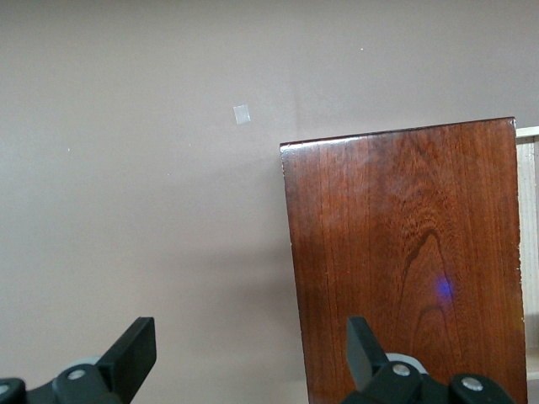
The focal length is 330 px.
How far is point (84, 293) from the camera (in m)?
0.600
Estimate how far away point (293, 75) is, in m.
0.552
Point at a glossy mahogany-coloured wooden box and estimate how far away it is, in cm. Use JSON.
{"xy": [402, 216], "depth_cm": 36.2}
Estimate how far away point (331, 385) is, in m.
0.383
